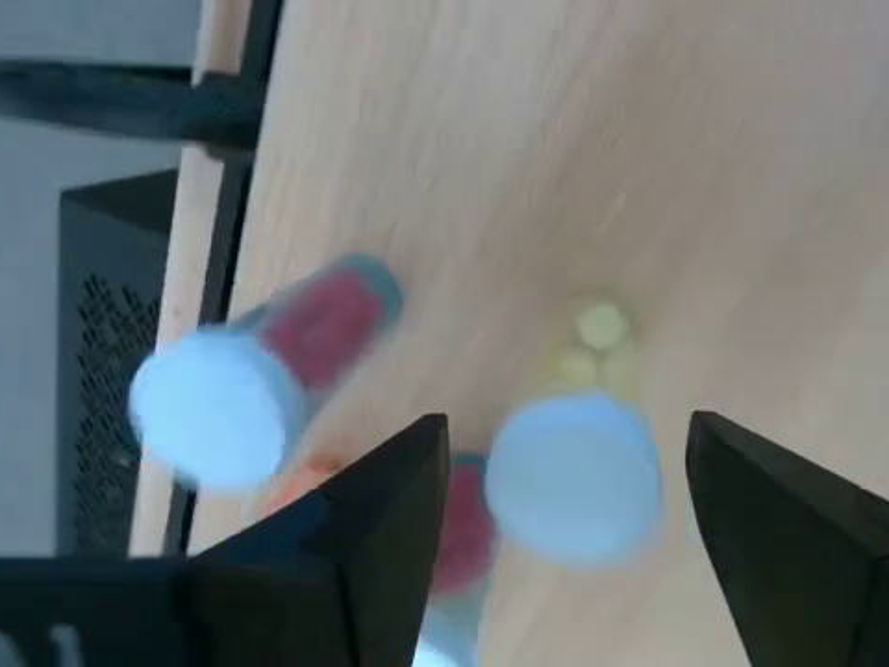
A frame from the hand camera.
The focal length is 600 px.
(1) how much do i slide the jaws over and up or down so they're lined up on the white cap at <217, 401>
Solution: left: 56 millimetres; up: 14 millimetres
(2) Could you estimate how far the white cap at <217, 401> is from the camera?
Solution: roughly 92 millimetres
